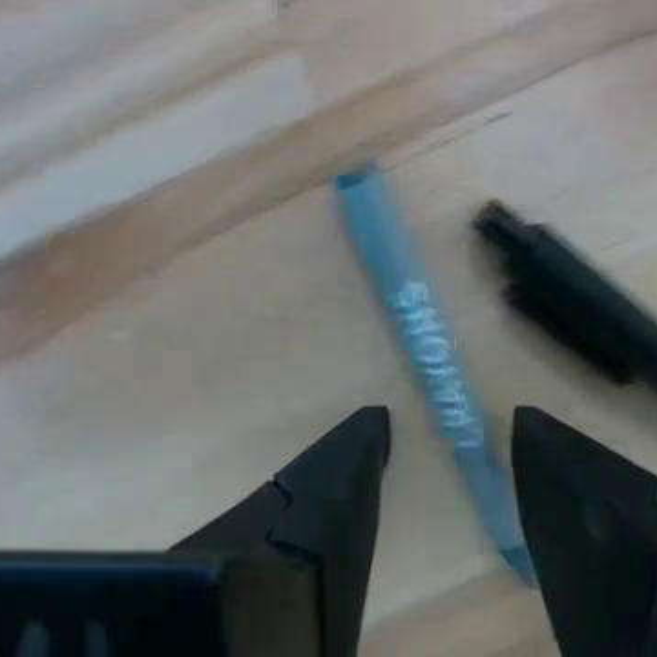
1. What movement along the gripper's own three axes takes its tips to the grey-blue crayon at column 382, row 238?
That's 1.3 centimeters to the left, 3.8 centimeters up and 0.6 centimeters back.
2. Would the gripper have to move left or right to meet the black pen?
Confirmed: right.
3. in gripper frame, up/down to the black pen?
Nudge it 2.9 centimeters up.
